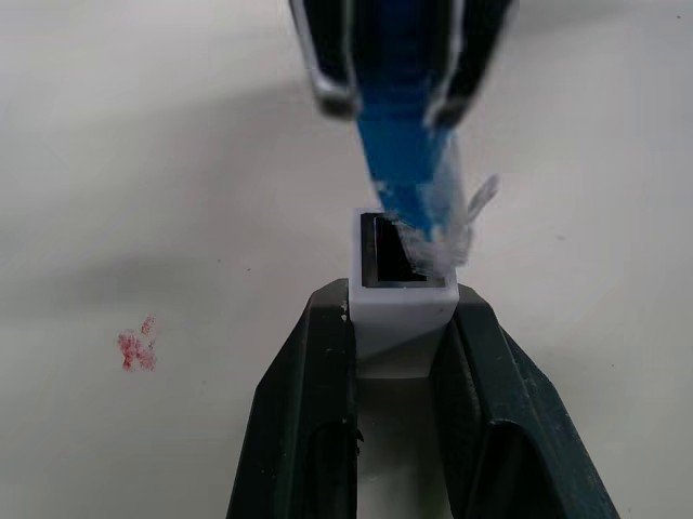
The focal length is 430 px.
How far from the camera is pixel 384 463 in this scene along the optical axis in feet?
0.269

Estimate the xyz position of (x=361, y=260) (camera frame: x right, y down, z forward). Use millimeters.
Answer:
(3, 0, 75)

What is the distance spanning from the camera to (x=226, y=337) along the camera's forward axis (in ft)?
0.335

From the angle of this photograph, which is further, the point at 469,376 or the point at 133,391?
the point at 133,391

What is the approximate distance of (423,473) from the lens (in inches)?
3.20

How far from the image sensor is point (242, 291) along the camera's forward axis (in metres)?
0.108

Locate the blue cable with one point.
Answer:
(403, 184)

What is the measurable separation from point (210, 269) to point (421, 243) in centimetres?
6.7

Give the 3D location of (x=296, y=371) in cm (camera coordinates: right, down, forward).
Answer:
(-0.8, 1.7, 6.6)

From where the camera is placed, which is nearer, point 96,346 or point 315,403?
point 315,403

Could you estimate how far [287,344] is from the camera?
71 millimetres

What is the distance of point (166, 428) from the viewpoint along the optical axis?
0.301ft

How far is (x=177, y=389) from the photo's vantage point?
0.097 metres

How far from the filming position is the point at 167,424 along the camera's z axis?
9.2 centimetres

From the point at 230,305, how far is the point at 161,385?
2.4cm

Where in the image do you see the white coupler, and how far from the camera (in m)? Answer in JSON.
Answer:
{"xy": [397, 306], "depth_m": 0.071}

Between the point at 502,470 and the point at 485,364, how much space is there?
0.050 feet
